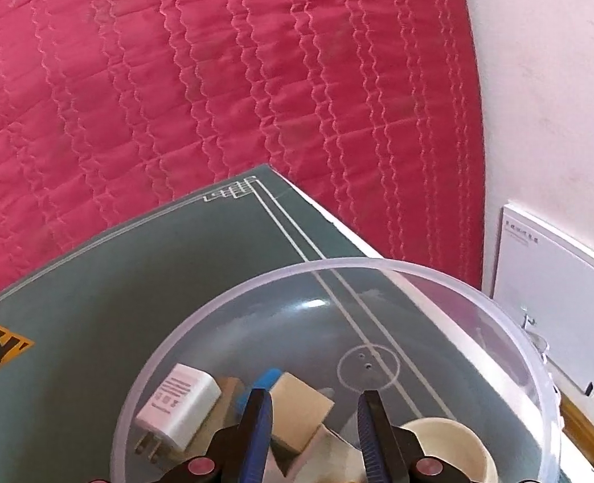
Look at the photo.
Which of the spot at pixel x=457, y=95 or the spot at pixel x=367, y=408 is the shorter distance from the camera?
spot at pixel x=367, y=408
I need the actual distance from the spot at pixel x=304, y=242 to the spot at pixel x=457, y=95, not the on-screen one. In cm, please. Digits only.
54.6
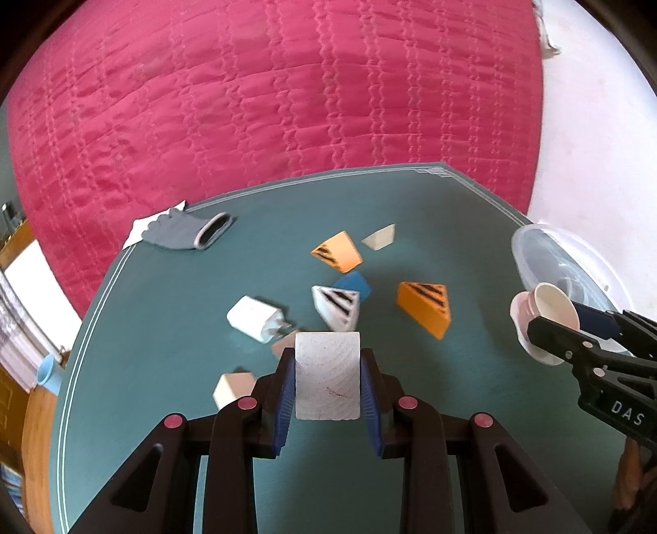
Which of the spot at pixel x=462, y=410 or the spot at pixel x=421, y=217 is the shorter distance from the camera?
spot at pixel x=462, y=410
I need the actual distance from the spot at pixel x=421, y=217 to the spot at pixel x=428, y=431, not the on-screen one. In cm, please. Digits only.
34.5
